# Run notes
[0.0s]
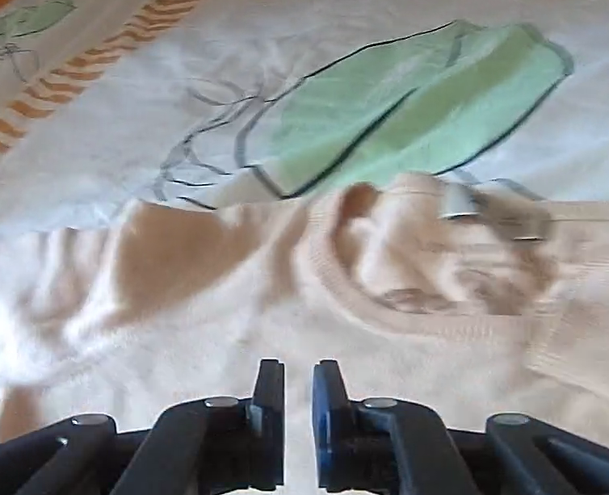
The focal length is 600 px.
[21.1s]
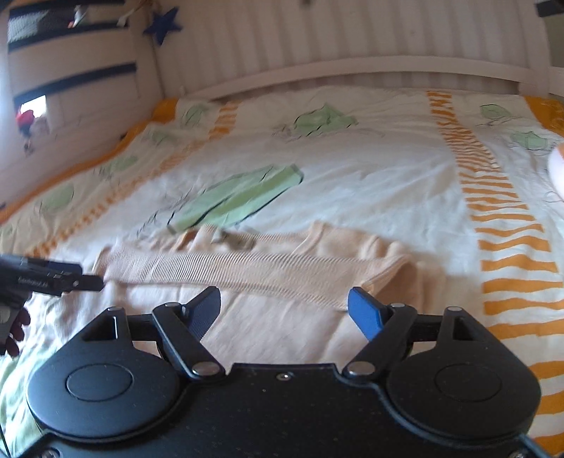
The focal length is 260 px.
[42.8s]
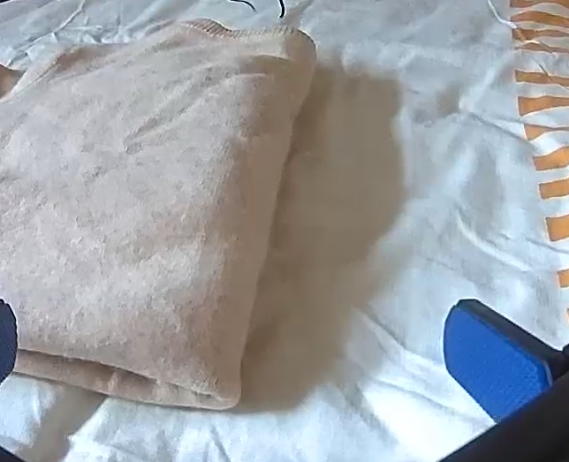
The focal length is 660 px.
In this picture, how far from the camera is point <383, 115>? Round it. roughly 36 centimetres
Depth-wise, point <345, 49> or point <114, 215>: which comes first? point <114, 215>
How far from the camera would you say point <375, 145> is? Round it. roughly 34 centimetres
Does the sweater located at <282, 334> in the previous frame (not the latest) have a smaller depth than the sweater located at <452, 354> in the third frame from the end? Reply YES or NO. YES
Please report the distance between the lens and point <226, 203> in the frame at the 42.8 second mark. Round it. roughly 26 centimetres
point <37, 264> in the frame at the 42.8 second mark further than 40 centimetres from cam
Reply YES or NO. NO
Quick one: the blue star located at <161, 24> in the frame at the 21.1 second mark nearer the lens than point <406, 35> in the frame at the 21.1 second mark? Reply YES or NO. NO
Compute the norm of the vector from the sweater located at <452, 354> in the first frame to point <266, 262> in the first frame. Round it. roughly 11 centimetres
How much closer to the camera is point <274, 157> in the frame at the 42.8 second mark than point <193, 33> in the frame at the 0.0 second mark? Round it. 37 centimetres
